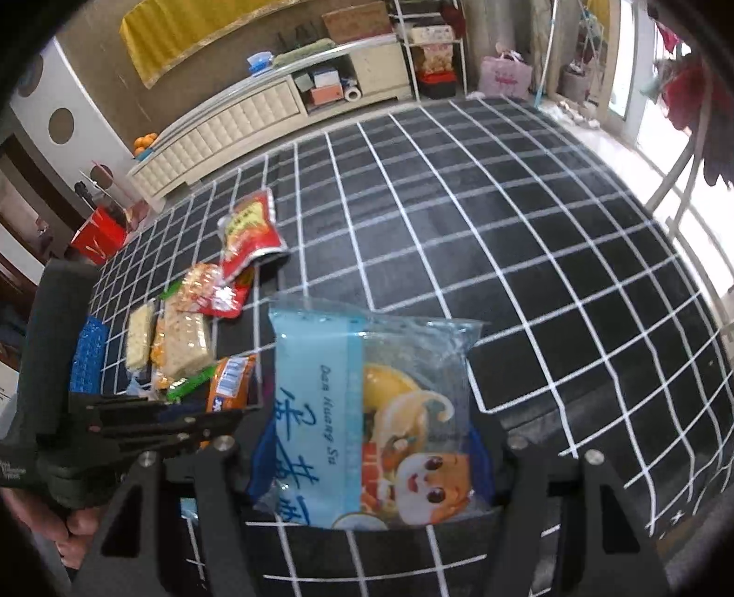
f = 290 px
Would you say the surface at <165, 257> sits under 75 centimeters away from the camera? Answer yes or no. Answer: yes
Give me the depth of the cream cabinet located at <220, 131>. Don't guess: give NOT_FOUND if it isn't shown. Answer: about 121.0 centimeters
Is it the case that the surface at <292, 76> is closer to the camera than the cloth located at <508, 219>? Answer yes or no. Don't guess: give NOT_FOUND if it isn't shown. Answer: no
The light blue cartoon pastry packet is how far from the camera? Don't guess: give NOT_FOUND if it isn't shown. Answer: about 8.2 centimeters
